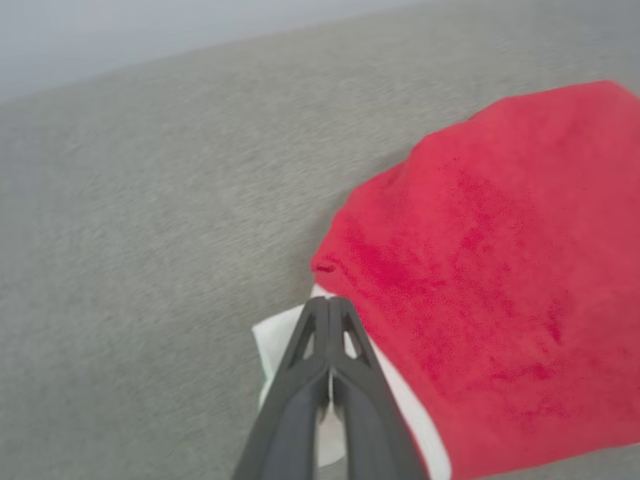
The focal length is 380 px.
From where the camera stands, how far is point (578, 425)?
179 millimetres

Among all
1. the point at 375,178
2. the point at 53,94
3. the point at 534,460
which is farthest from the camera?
the point at 53,94

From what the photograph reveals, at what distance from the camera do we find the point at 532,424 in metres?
0.177

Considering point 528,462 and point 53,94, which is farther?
point 53,94

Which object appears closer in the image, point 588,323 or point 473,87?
point 588,323

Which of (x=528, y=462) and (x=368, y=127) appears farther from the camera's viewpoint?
(x=368, y=127)

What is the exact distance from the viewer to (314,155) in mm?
263

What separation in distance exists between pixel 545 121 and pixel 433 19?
159 millimetres

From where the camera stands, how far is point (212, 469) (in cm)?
19.3

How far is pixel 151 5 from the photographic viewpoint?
1.230 feet

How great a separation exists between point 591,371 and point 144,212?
0.895 feet

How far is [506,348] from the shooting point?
0.190 m

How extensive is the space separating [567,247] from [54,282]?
29.7 centimetres

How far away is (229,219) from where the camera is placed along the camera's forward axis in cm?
24.4

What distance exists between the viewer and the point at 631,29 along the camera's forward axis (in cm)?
32.9

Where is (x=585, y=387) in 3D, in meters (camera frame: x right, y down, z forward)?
(0.136, 0.076, 0.187)

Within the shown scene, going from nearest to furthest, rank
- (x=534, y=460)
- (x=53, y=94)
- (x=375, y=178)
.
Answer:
(x=534, y=460) → (x=375, y=178) → (x=53, y=94)

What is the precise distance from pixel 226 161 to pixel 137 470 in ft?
0.609

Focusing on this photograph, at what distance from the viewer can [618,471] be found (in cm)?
19.8

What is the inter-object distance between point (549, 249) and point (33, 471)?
296mm

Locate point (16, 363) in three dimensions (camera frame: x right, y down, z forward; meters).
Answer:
(-0.168, 0.068, 0.212)

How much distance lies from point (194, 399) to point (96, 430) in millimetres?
52

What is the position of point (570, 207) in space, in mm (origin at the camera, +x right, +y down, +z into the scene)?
(145, -19, 215)
